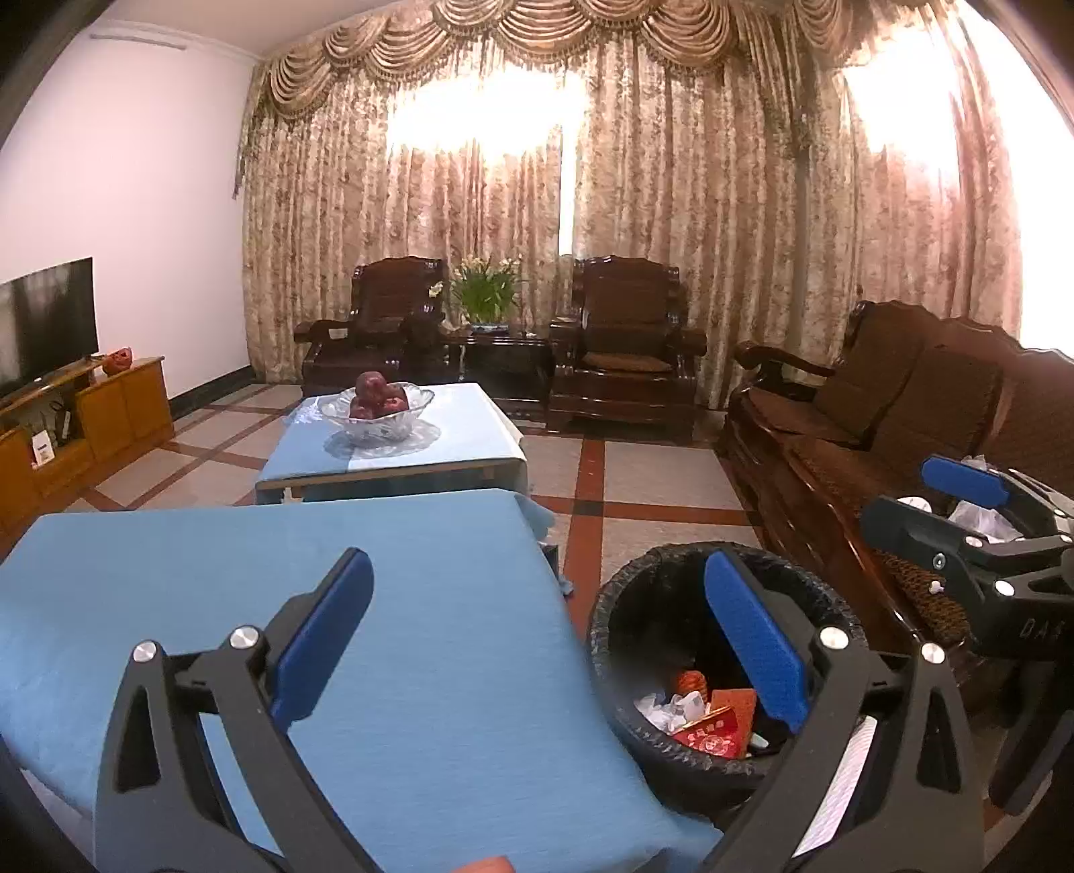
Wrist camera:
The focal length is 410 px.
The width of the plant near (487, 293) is 40.1 centimetres.
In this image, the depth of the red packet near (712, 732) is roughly 39.6 centimetres.
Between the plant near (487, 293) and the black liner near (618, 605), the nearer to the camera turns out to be the black liner.
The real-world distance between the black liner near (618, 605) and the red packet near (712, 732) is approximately 23.4 centimetres.
